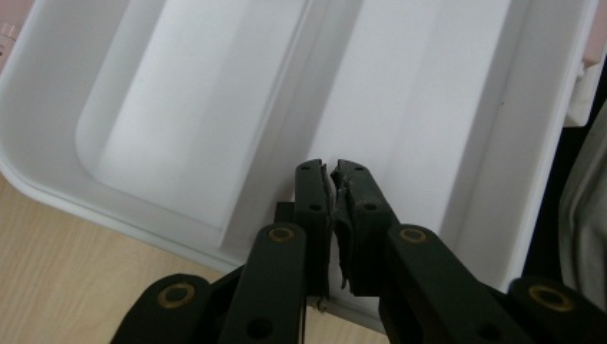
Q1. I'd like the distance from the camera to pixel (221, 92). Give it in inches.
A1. 5.2 inches from the camera.

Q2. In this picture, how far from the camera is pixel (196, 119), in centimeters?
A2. Depth: 13.2 centimeters.

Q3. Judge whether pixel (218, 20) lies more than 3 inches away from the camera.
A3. Yes

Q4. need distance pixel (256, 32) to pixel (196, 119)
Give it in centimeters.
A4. roughly 4.6 centimeters

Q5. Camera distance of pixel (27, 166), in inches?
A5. Roughly 3.9 inches from the viewpoint.

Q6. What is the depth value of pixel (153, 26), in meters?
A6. I'd say 0.131 meters.

